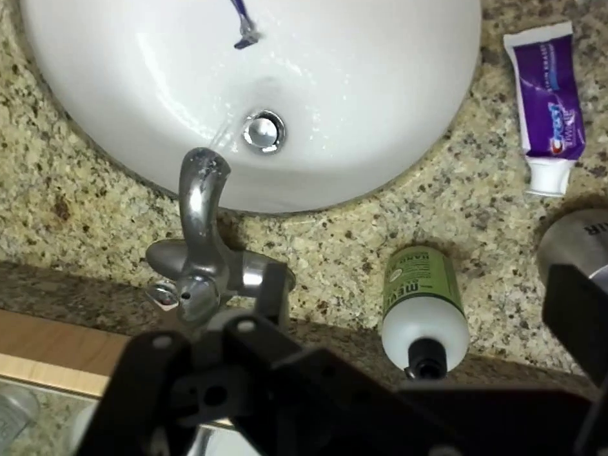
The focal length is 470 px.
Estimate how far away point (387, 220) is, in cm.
45.3
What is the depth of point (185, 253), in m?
0.477
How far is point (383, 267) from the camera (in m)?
0.473
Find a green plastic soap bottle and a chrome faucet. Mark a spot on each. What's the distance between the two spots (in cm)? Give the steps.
Green plastic soap bottle: at (423, 305), depth ≈ 35.5 cm
Chrome faucet: at (198, 204), depth ≈ 39.0 cm
Offset in the image plane ≈ 19.5 cm
Depth offset = 39.0 - 35.5 = 3.5 cm
Total distance = √(offset in the image plane² + depth offset²) = √(19.5² + 3.5²) = 19.8 cm
